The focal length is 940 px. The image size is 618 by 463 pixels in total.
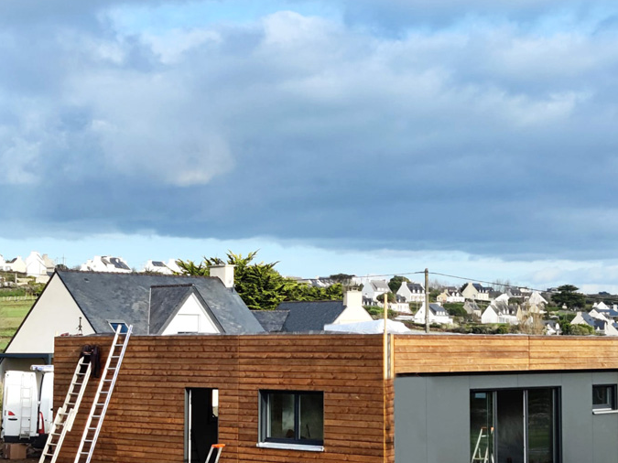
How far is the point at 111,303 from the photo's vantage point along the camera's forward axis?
36.0 m

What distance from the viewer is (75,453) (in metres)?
20.3

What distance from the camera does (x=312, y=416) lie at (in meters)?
17.4

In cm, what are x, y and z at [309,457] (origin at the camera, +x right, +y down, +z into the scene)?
(2, 411, 1707)

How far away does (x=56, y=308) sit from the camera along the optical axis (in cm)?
3631

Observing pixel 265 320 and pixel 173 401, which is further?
pixel 265 320

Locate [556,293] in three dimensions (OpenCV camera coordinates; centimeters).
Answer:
(1841, 461, 7055)

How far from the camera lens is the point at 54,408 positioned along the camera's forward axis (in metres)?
21.3

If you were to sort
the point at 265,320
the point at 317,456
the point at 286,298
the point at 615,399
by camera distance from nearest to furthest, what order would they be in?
the point at 317,456, the point at 615,399, the point at 265,320, the point at 286,298

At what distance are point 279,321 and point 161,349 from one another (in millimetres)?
27458

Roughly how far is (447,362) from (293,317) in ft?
100

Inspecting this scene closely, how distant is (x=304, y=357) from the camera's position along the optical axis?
17.4m

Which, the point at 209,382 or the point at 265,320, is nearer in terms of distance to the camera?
the point at 209,382

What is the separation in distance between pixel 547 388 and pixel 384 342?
5243 mm

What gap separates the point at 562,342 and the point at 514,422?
2.13 metres

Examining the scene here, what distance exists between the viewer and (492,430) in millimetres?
18572

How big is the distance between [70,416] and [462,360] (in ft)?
27.3

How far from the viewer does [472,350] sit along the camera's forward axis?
18004 mm

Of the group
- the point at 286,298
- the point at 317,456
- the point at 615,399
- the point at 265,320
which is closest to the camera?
the point at 317,456

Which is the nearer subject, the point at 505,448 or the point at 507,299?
the point at 505,448

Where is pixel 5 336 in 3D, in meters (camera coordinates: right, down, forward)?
(-19.49, 6.74, 60.29)

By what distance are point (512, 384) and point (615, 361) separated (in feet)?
12.4

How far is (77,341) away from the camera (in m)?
21.1
